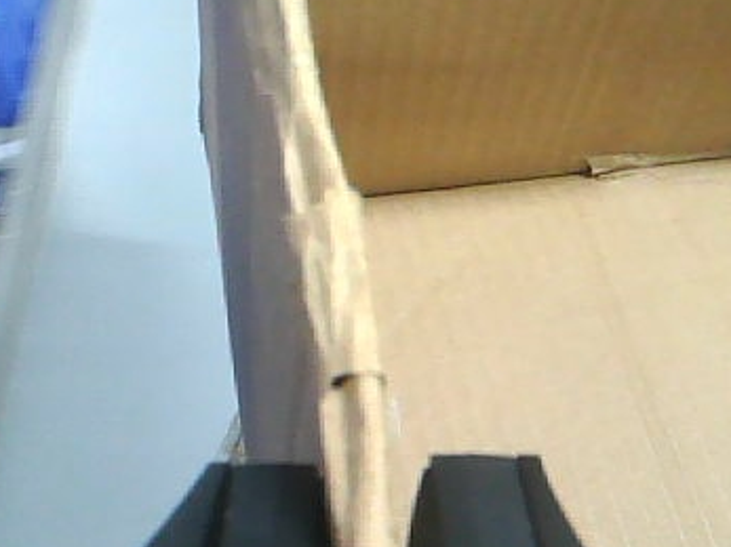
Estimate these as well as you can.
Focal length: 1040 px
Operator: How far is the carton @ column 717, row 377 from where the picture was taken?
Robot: 32.4 cm
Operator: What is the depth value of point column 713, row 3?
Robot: 29.7 cm
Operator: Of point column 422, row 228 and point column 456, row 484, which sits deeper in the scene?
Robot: point column 422, row 228
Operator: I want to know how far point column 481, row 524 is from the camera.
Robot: 9.2 cm
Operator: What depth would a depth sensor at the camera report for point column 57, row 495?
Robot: 129.0 cm
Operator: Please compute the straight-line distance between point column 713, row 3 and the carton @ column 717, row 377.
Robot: 11.3 cm
